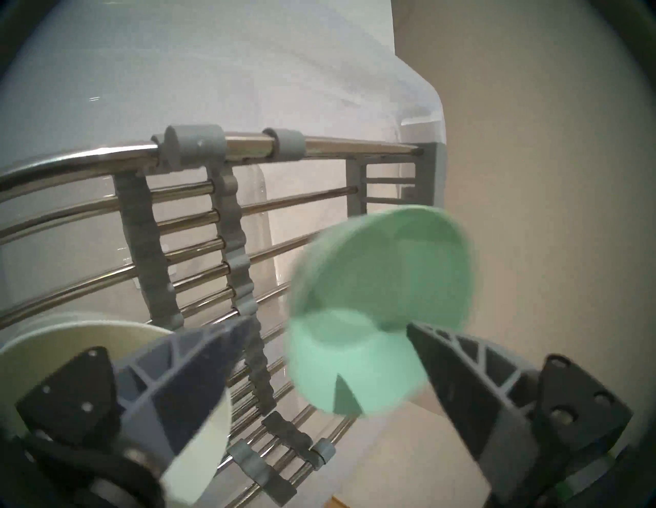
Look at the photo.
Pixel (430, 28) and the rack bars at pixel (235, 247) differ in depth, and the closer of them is the rack bars at pixel (235, 247).
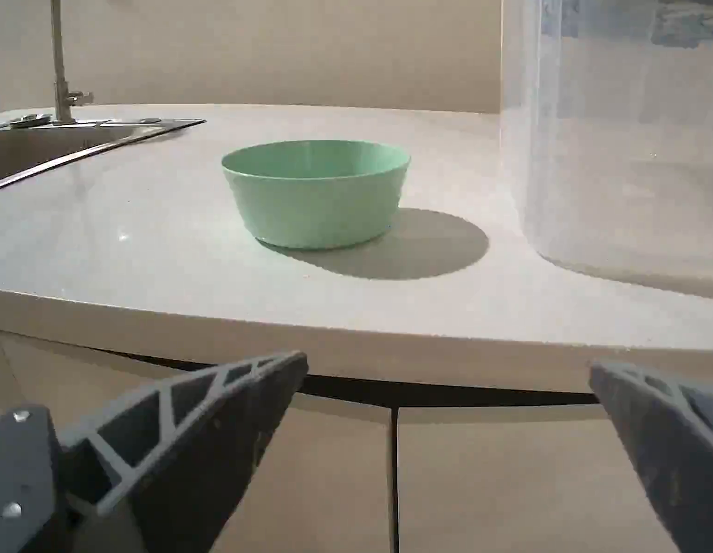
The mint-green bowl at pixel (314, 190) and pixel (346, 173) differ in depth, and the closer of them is the mint-green bowl at pixel (314, 190).
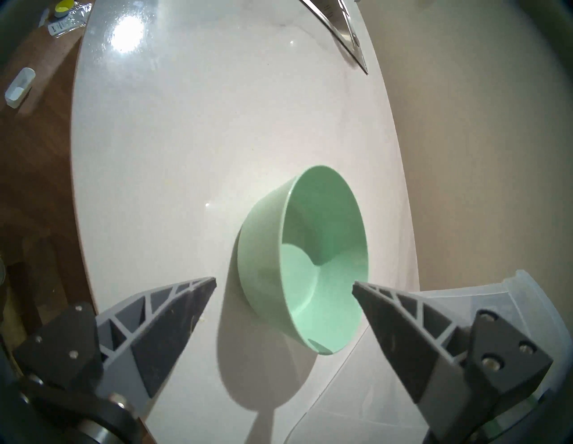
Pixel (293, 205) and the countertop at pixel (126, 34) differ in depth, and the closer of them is the countertop at pixel (126, 34).
